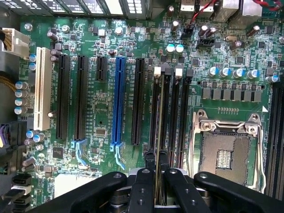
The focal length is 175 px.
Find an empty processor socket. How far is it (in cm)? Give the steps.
Position in the image: (226, 153)
Edge pixels: (201, 154), (247, 159)
Size in the image = sqrt((247 - 201)^2 + (159 - 154)^2) = 46 px
Physical size ≈ 4.9 cm
Distance from the camera = focal length * physical size / size in the image = 175 * 4.9 / 46 = 18.6 cm
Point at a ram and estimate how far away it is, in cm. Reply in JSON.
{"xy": [157, 133], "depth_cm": 18.7}
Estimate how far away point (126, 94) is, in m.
0.19
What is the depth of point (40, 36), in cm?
19.1
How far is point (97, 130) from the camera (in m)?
0.19
